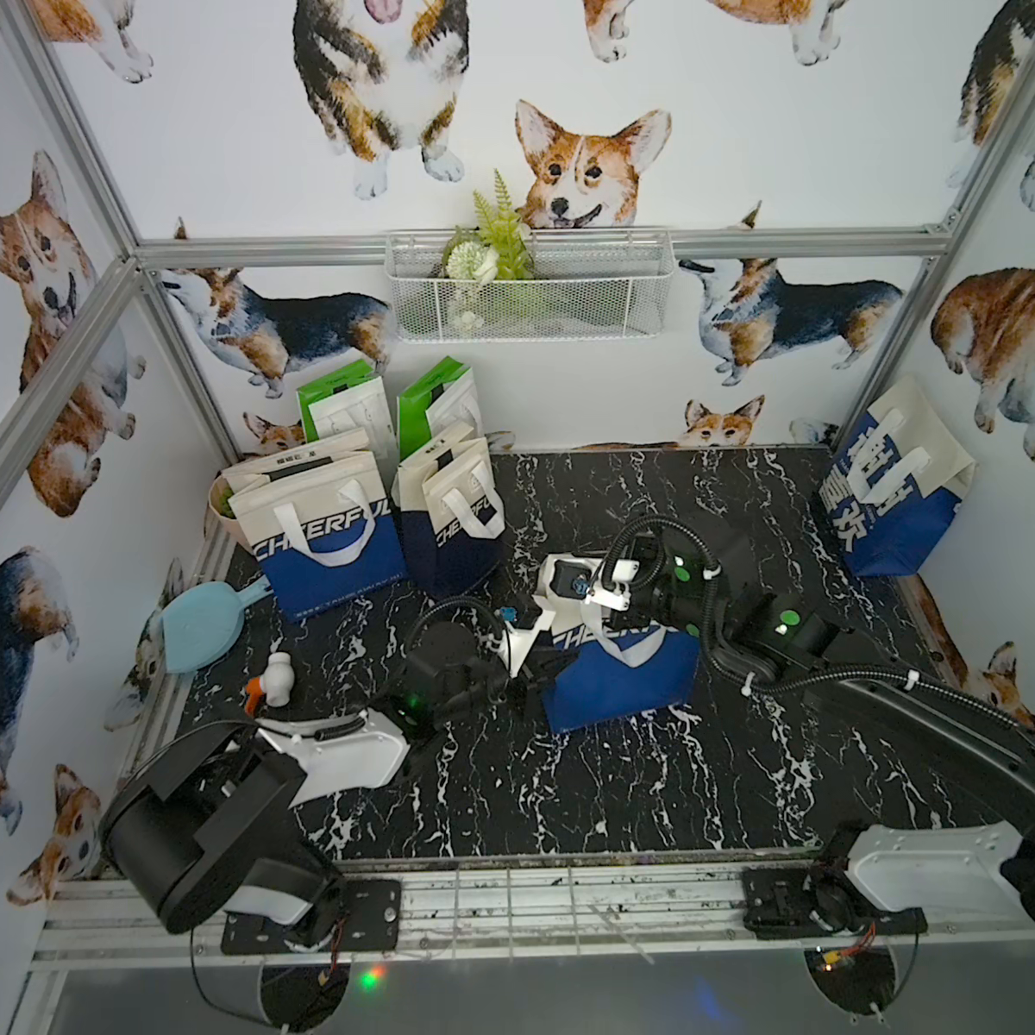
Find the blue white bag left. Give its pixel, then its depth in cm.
(317, 519), 90.4 cm
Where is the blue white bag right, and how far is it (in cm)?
(888, 473), 96.7 cm
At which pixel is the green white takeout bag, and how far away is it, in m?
(349, 402), 0.966 m
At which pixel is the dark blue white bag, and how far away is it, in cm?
(452, 527), 90.1 cm
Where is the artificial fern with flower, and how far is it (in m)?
(473, 265), 0.844 m
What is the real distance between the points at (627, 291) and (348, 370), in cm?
42.4
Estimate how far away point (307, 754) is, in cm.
50.6
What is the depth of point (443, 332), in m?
0.92
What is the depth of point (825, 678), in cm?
50.5
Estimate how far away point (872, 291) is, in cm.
103.4
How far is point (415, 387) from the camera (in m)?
0.95
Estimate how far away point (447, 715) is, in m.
0.71
